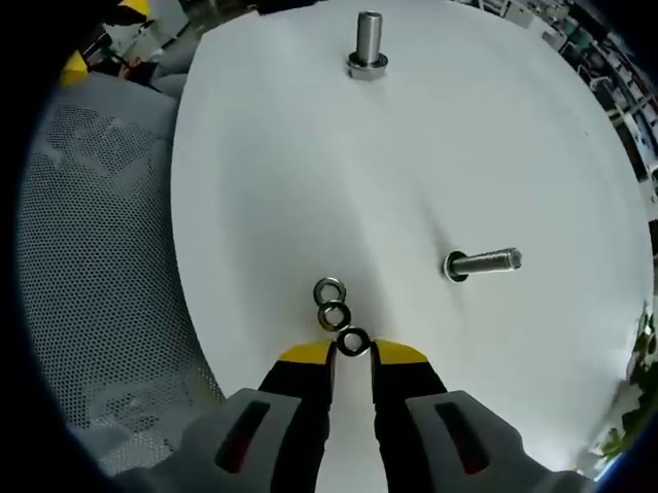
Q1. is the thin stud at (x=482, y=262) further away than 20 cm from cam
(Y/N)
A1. N.

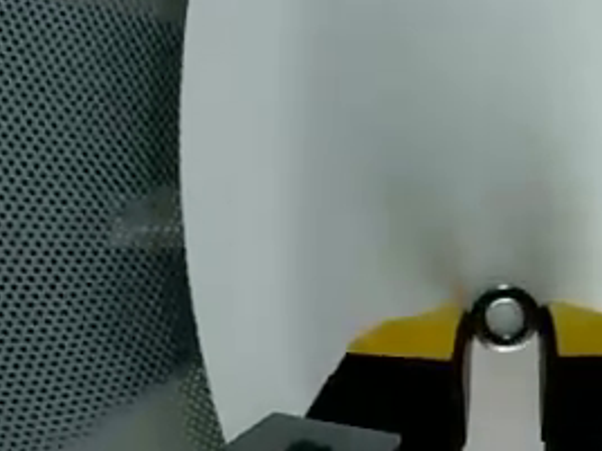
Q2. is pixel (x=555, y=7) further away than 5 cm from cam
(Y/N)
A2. Y.

